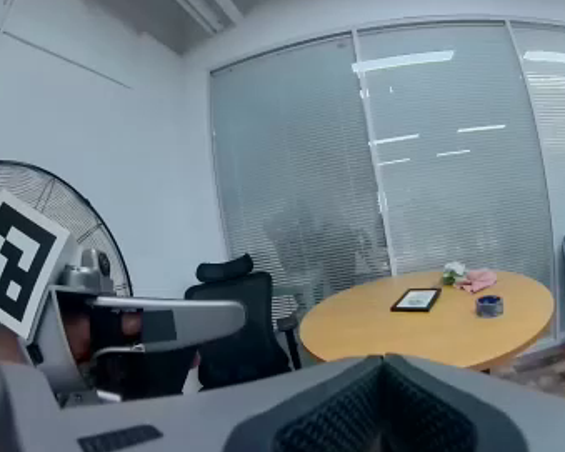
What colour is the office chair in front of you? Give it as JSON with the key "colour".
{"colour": "black"}
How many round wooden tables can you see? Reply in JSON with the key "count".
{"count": 1}
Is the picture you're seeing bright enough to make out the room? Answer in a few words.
Yes, it's well lit.
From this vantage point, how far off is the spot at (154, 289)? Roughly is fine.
1.5 meters
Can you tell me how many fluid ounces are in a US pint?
There are 16 US fluid ounces in a US pint.
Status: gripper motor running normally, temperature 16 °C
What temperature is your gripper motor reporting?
My gripper motor is reporting 16 °C.
